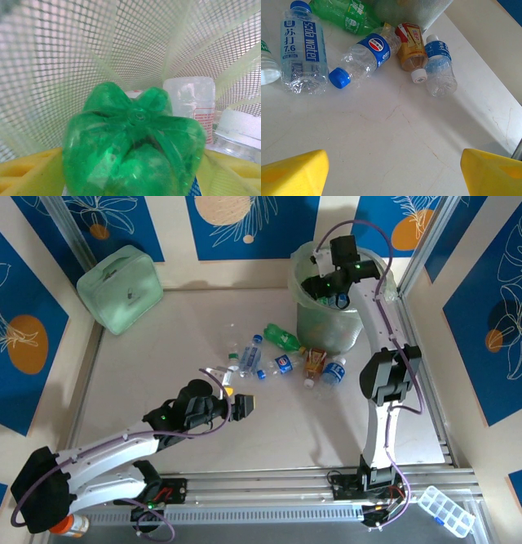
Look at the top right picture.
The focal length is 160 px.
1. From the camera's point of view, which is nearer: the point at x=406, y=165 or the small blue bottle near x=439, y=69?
The point at x=406, y=165
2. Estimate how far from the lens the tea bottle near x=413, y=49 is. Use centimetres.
32.2 cm
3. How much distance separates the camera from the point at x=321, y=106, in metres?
0.238 m
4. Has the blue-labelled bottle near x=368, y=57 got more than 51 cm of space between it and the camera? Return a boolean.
False
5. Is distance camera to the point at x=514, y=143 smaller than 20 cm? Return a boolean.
False
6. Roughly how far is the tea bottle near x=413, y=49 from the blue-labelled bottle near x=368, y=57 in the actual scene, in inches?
4.3 in
